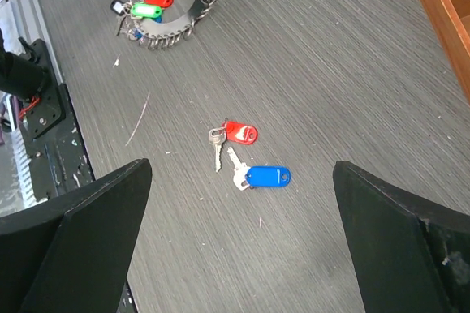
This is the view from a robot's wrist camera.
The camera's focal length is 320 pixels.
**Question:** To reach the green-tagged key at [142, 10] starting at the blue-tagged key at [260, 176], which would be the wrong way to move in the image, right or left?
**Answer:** right

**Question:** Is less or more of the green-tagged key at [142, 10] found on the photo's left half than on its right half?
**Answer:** more

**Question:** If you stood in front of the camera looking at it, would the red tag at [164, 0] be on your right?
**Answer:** yes

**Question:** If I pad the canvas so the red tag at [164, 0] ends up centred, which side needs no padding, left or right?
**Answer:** right

